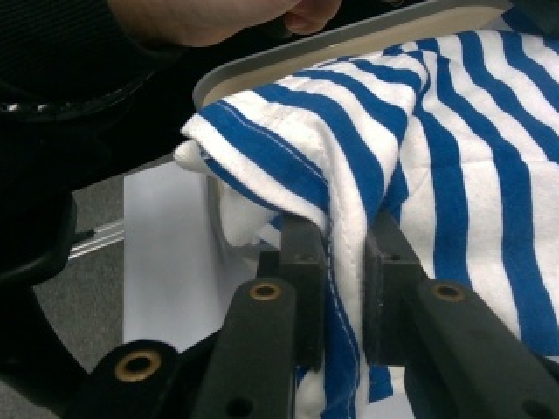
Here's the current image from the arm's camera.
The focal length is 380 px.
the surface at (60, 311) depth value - 116.4 cm
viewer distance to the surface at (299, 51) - 32.4 cm
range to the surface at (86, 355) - 105.6 cm
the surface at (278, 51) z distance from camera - 32.2 cm
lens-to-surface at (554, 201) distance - 13.8 cm
